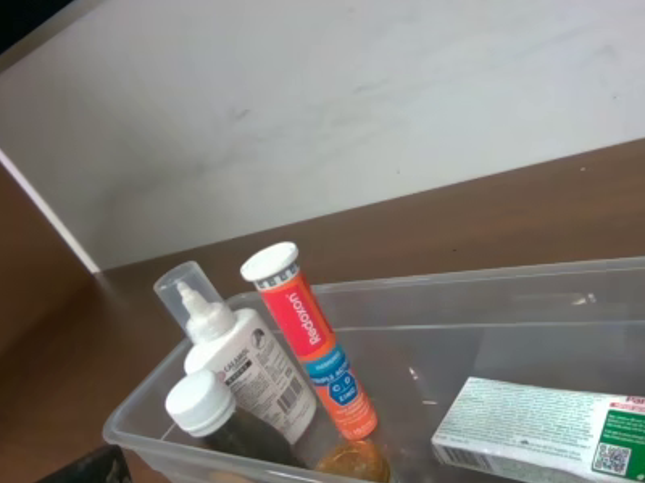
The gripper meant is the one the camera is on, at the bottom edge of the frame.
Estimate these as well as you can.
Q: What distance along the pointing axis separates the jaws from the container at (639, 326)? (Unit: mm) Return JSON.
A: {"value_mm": 148}
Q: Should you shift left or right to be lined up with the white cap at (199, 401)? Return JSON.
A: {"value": "left"}
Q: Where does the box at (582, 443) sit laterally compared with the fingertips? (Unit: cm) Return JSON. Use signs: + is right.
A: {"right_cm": 9.2}
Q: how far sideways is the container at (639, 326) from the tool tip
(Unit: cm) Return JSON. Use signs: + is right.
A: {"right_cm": 12.3}
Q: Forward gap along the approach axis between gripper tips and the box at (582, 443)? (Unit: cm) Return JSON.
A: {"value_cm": 11.7}
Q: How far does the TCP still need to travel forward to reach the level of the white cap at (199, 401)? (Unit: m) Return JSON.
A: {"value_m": 0.137}
